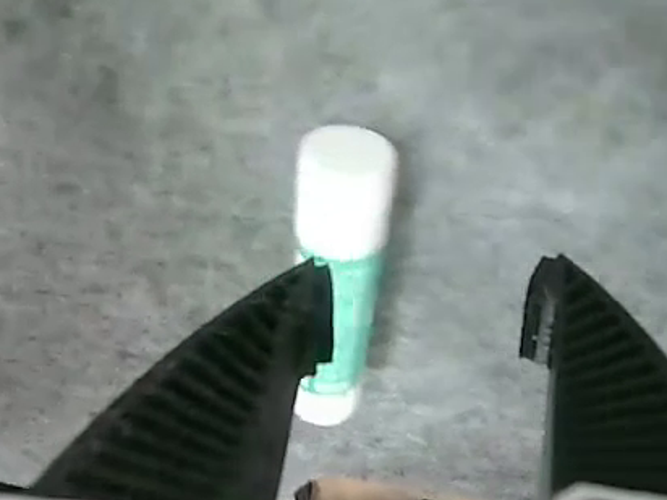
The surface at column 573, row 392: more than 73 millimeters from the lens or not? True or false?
True
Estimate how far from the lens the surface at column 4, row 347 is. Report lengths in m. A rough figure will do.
0.22 meters.
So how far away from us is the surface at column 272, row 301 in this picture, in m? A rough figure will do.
Somewhere near 0.12 meters.
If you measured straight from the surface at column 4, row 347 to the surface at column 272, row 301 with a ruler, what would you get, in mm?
Around 125 millimeters, point to point.
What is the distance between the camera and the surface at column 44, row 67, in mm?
Roughly 154 millimeters.
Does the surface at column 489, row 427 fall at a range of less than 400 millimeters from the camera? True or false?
True
